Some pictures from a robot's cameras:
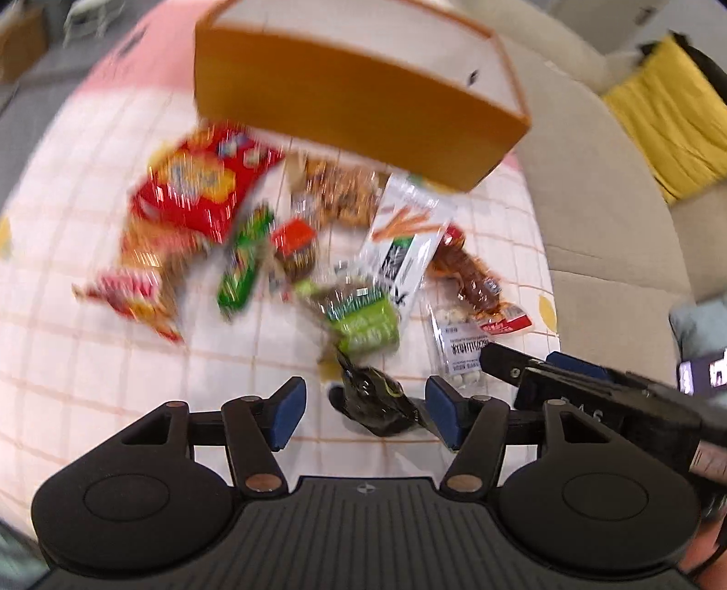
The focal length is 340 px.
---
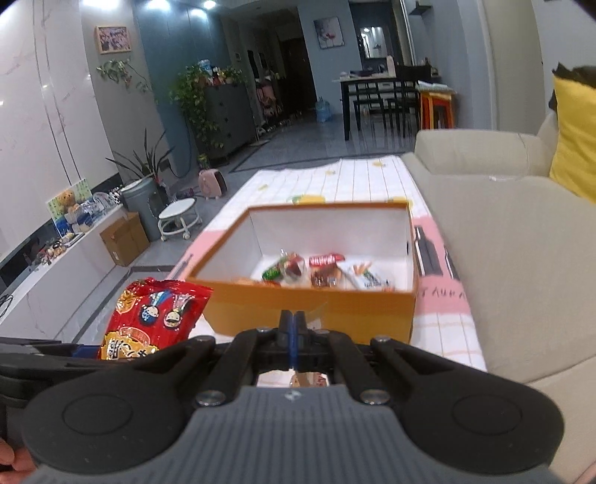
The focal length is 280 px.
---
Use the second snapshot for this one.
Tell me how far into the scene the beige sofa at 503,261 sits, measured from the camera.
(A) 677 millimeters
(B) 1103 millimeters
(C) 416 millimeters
(C)

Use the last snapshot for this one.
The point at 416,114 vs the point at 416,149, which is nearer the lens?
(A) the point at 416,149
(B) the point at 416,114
(A)

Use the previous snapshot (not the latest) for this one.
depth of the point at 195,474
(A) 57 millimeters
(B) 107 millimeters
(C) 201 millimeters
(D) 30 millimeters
(A)

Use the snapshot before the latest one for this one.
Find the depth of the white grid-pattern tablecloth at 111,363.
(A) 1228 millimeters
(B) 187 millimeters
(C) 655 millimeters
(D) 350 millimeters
(B)

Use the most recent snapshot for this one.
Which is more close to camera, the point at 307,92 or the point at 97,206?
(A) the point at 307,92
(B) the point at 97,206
(B)

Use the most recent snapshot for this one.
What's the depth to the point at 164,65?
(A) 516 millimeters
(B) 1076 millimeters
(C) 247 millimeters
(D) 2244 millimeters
(D)

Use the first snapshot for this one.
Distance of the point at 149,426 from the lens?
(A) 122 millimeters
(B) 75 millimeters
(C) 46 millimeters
(B)

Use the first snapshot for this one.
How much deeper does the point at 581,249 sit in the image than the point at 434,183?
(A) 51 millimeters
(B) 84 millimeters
(B)

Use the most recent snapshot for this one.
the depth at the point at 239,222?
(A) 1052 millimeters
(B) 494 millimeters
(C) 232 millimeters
(B)

